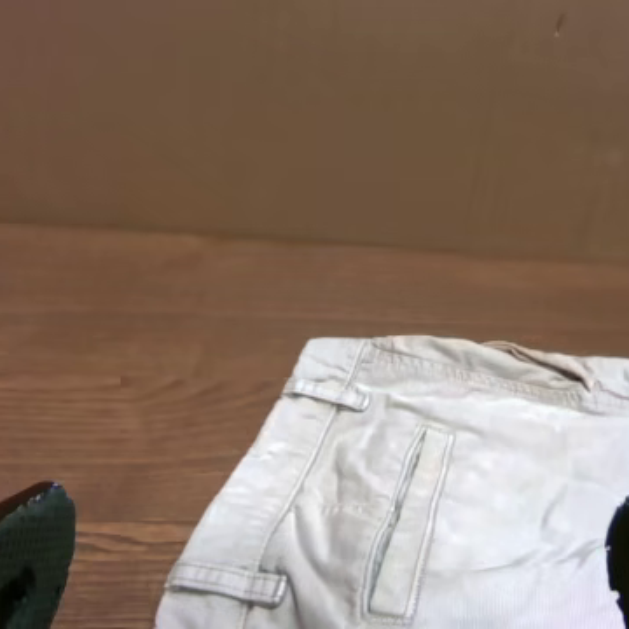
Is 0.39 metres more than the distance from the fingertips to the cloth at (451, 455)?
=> yes
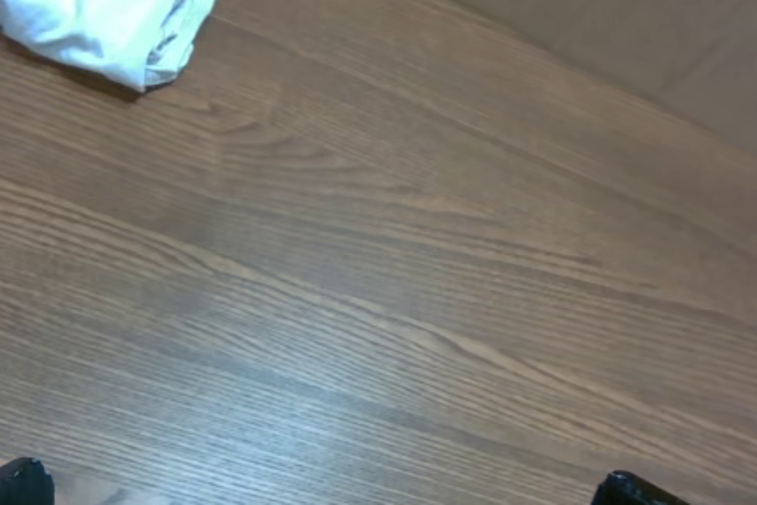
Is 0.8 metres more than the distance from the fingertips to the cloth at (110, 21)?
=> yes
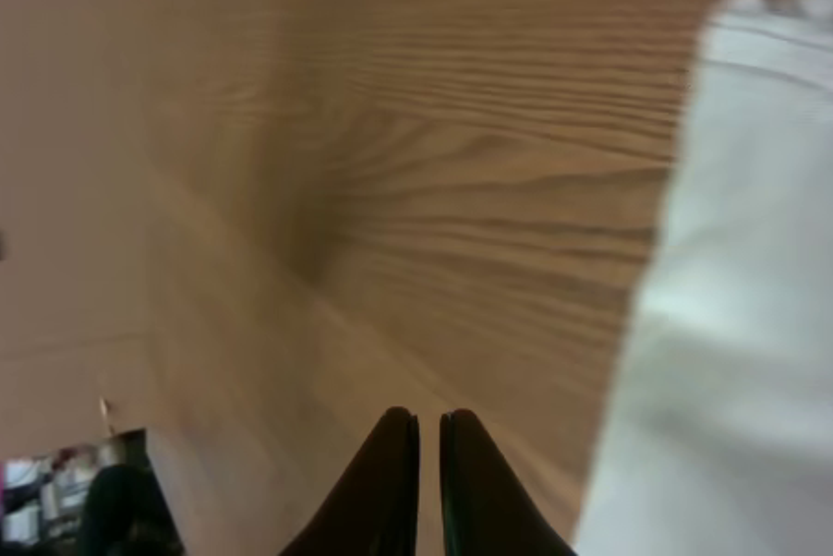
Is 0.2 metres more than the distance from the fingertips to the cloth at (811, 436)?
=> yes
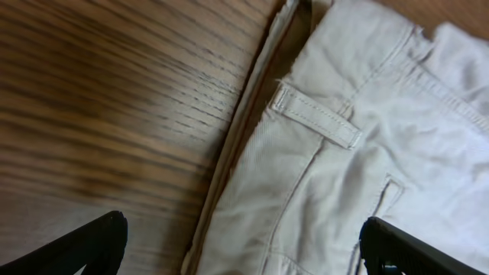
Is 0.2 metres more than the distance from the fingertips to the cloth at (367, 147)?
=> yes
